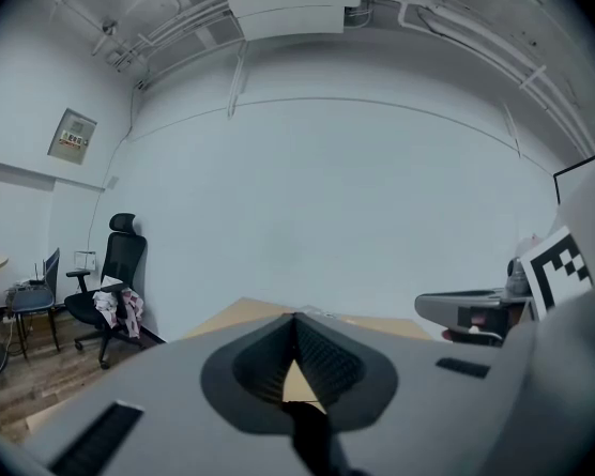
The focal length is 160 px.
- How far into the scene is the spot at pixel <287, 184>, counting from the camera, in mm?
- 916 mm
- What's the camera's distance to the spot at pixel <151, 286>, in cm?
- 104.7 cm
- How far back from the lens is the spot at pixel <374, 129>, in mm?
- 862 mm
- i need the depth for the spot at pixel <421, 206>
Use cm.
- 79.4 cm
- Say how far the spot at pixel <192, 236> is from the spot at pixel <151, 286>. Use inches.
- 26.0 in
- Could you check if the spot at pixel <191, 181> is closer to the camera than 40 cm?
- no
